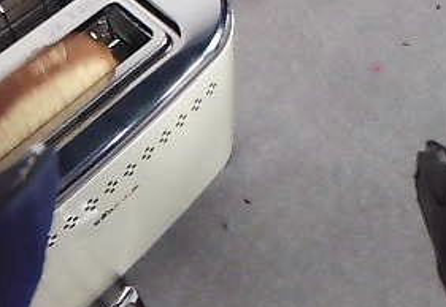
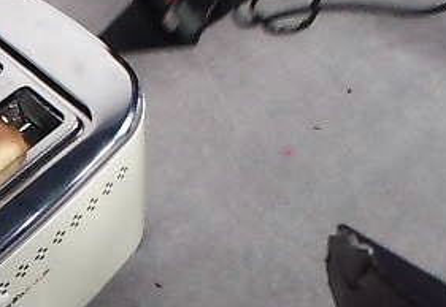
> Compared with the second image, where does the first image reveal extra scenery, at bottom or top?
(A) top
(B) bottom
(B)
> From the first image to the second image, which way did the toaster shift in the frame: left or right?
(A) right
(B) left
(B)
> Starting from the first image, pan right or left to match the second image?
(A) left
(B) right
(B)
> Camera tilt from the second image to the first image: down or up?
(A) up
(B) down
(B)
